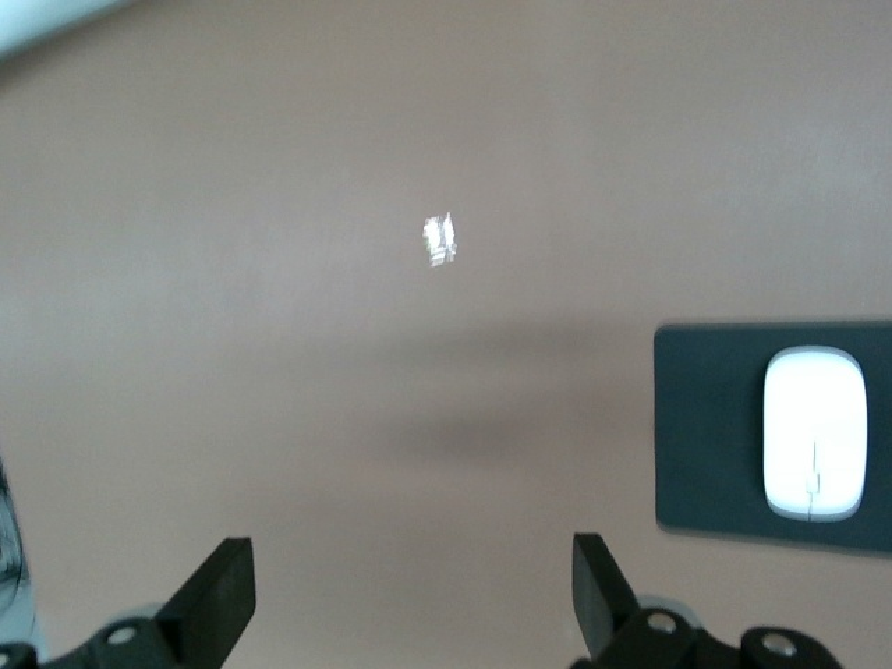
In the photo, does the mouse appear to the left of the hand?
No
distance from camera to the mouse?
From where the picture was taken, the mouse is about 351 millimetres away.
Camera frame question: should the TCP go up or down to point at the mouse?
Per the wrist feed, pointing the jaws at the mouse needs a move up.
